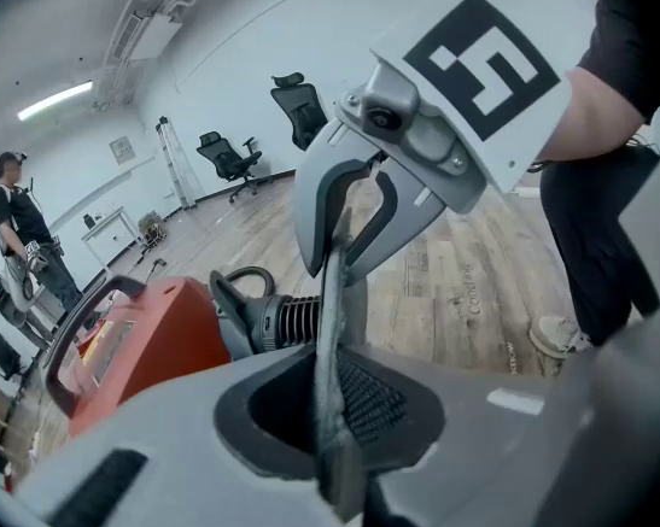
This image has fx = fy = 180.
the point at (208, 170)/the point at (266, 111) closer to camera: The point at (266, 111).
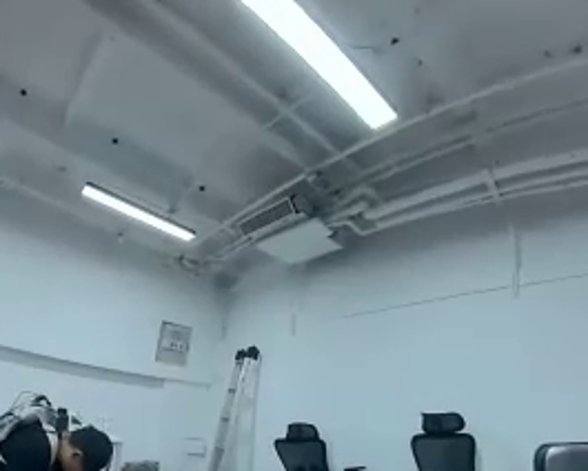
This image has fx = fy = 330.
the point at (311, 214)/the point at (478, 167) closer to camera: The point at (478, 167).
